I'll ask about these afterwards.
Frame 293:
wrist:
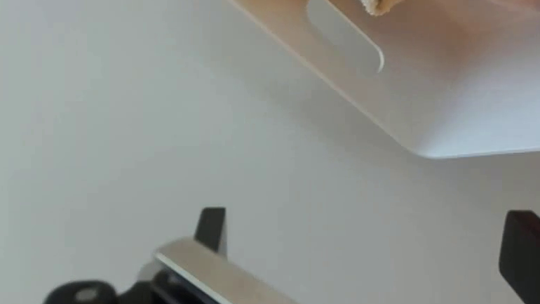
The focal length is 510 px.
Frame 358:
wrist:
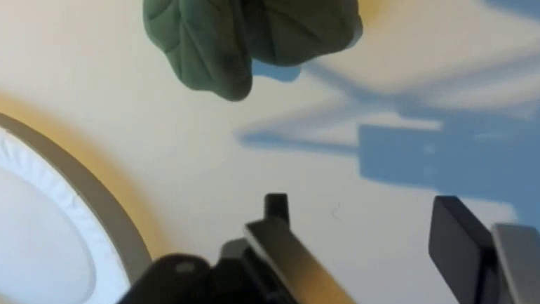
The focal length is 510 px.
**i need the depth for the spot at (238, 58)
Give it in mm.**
Roughly 183 mm from the viewpoint.

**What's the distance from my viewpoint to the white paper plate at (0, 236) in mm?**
I'd estimate 364 mm.

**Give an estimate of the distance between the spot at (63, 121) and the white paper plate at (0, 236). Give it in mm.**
127 mm

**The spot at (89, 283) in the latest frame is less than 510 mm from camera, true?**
Yes

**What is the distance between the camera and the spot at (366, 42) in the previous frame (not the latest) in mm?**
Maybe 524 mm.

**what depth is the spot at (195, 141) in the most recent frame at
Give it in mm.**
I'd say 276 mm.

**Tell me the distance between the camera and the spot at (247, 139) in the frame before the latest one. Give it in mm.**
Around 680 mm.

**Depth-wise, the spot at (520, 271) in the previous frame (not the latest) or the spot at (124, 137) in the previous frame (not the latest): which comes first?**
The spot at (520, 271) in the previous frame (not the latest), it seems.

